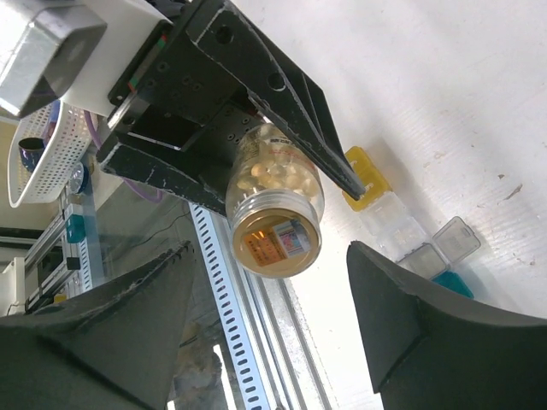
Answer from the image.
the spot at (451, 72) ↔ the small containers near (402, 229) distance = 15.5 cm
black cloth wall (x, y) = black cloth wall not visible
